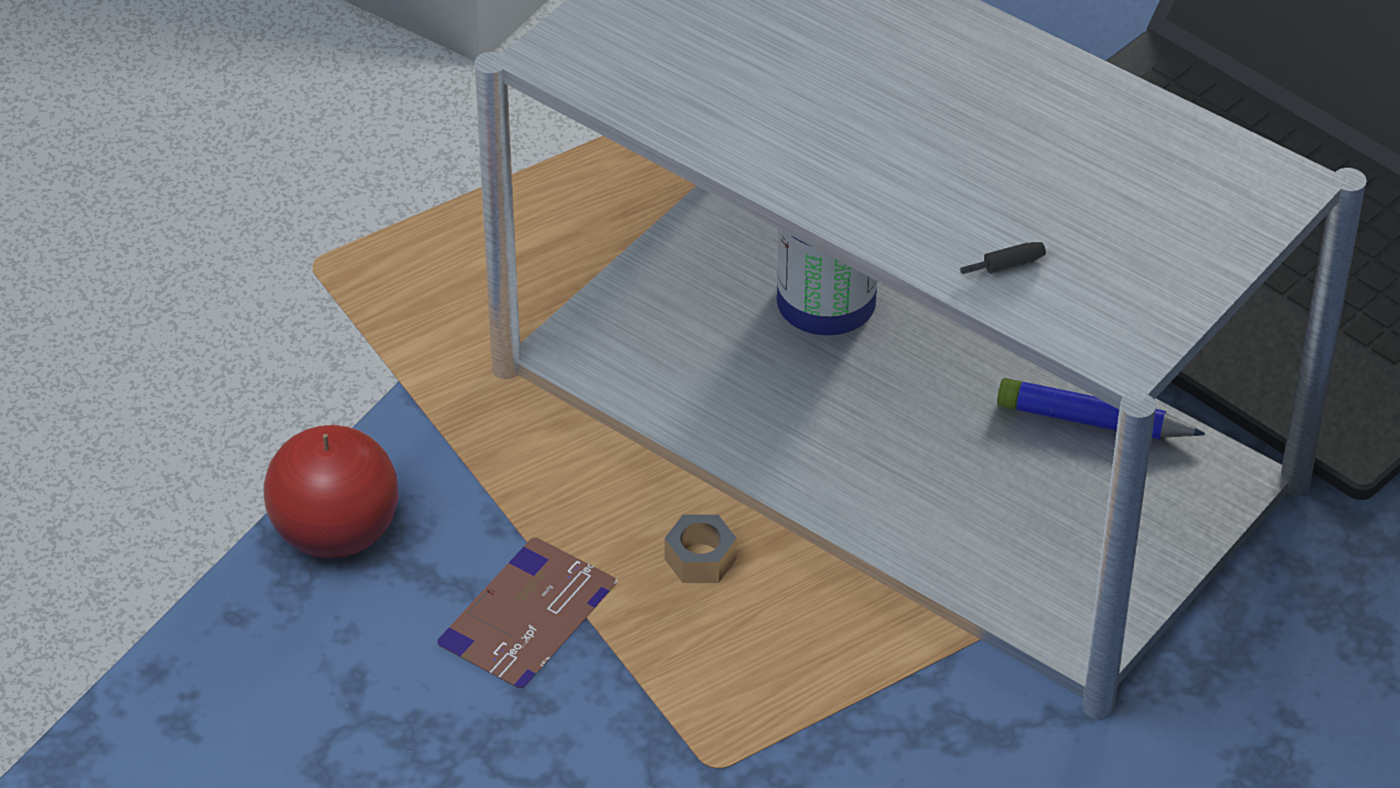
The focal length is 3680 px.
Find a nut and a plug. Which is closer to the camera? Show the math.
Nut: pixel (703, 535), depth ≈ 189.6 cm
Plug: pixel (1008, 258), depth ≈ 172.0 cm
Compare the depths: 172.0 < 189.6
Closer: plug
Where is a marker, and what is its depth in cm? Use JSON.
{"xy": [1080, 408], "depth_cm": 193.6}
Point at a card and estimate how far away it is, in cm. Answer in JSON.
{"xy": [527, 612], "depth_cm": 186.8}
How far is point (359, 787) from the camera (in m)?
1.794
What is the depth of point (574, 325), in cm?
199.6
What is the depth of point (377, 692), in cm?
183.5
